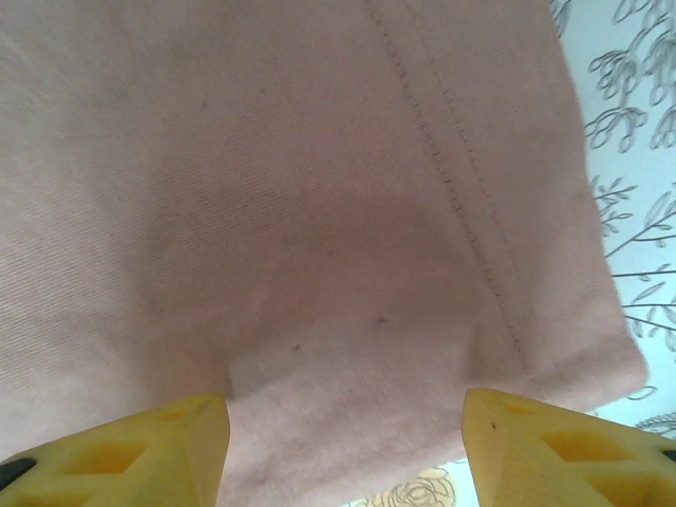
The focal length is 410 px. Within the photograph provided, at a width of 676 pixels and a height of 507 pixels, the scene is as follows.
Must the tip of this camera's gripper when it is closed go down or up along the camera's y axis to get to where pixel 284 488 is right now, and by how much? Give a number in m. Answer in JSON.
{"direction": "down", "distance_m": 0.029}

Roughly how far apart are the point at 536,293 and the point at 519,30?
0.061 m

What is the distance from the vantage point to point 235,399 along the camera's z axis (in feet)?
0.339

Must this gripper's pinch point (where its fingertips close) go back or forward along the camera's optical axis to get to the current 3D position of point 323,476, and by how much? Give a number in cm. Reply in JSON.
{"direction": "forward", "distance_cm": 2.0}

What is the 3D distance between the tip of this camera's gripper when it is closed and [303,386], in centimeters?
1.6

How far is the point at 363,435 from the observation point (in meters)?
0.111

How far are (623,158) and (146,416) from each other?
118mm

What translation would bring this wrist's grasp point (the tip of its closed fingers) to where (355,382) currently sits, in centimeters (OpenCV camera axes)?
(0.2, -0.2, 1.2)

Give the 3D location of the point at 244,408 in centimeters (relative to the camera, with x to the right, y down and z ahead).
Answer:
(-2.5, 3.9, 10.4)

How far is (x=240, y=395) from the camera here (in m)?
0.103

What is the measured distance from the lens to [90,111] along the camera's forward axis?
82mm

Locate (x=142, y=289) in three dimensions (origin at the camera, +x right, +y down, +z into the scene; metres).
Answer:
(-0.045, 0.008, 0.093)

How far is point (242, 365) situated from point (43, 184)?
0.059 metres

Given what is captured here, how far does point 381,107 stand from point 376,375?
65 mm

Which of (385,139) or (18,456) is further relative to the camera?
(385,139)

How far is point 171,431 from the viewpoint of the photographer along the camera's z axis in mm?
71

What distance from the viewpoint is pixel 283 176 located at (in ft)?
0.293

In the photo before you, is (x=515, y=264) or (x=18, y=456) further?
(x=515, y=264)

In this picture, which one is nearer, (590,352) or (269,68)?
(269,68)

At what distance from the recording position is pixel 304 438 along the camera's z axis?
0.358 ft

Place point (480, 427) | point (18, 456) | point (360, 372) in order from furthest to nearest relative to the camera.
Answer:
point (360, 372)
point (480, 427)
point (18, 456)

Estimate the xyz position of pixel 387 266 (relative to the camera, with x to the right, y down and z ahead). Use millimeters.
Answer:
(11, 3, 97)

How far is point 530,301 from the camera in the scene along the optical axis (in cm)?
10.4

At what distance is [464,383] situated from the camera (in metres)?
0.109

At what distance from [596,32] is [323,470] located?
12.5cm

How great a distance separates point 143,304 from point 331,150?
0.055m

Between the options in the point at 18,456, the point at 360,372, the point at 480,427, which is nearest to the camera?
the point at 18,456
